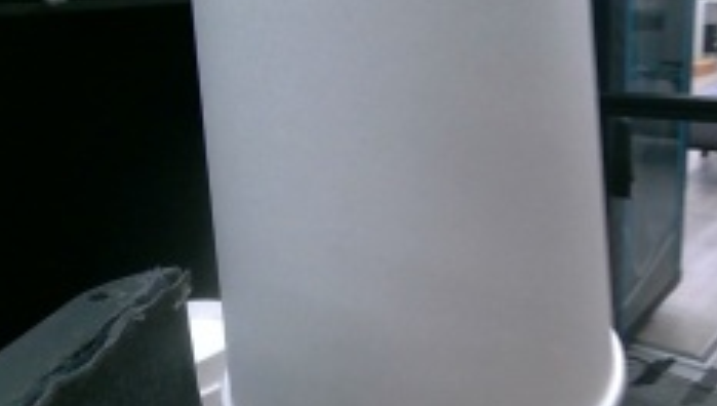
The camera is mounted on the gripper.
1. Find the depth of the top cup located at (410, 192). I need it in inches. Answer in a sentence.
The camera sees the top cup located at (410, 192) at a depth of 4.0 inches.
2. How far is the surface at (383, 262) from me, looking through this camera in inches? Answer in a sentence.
In camera coordinates, the surface at (383, 262) has a depth of 4.1 inches.
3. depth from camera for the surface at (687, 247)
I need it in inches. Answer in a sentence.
The camera sees the surface at (687, 247) at a depth of 95.9 inches.
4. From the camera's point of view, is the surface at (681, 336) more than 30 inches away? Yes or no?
Yes
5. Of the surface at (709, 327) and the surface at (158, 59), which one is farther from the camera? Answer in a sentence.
Given the surface at (158, 59) and the surface at (709, 327), the farther one from the lens is the surface at (709, 327).
